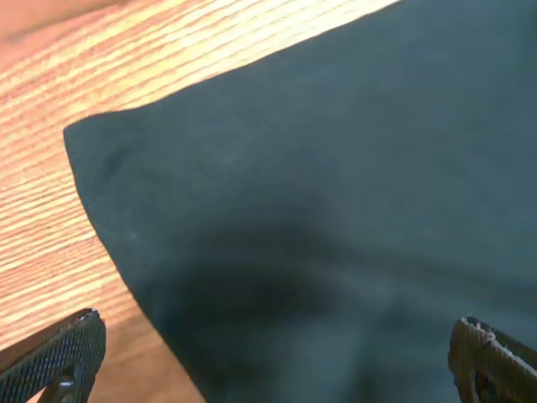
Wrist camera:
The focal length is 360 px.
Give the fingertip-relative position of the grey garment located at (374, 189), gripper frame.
Right 4.5 cm; up 0.3 cm; forward 8.5 cm
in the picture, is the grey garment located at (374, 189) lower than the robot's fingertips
No
